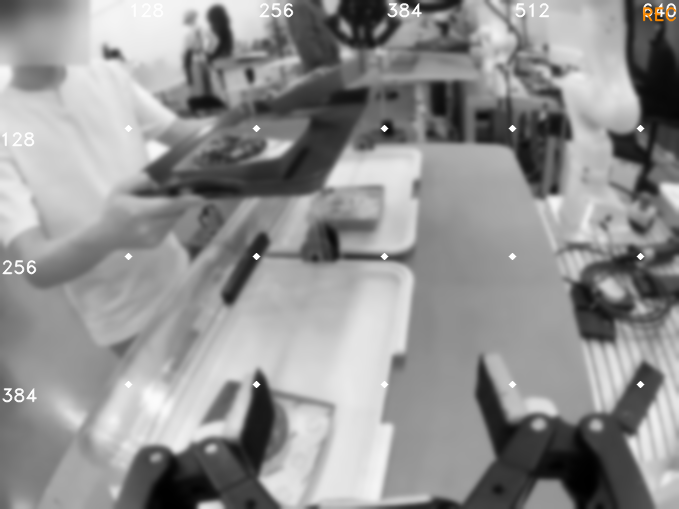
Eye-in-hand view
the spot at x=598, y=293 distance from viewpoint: 665 mm.
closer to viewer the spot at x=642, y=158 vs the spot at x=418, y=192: The spot at x=418, y=192.
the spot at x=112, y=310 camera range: 668 mm.
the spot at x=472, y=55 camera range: 2698 mm.
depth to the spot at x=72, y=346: 1814 mm.
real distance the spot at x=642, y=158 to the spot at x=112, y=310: 2553 mm.
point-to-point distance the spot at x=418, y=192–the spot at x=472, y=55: 2577 mm.
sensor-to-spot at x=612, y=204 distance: 794 mm.
